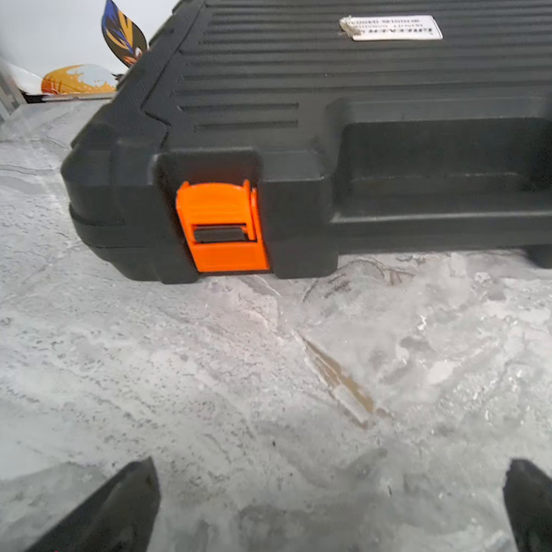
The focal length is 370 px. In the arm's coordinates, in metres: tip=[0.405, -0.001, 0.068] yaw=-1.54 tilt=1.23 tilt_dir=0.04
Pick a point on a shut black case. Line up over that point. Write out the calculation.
Shut black case: at (439, 134)
Going straight down, the gripper lands at: (332, 533)
Offset right in the picture ≈ 0.056 m
Offset up in the picture ≈ 0.149 m
Picture right, in the arm's axes = (cos(yaw), sin(yaw)) = (cos(-1.54), sin(-1.54)) = (0.031, -1.000)
Picture up, in the arm's axes = (-sin(yaw), cos(yaw)) = (1.000, 0.031)
Move = offset right · picture right + offset up · picture up = 0.056 · (0.031, -1.000) + 0.149 · (1.000, 0.031) = (0.151, -0.051) m
Goal = tip + move = (0.405, -0.001) + (0.151, -0.051) = (0.556, -0.052) m
Distance to move = √(0.151² + (-0.051)²) = 0.159 m
Lined up before the move (within 0.02 m)? 0.159 ≥ 0.02, so no
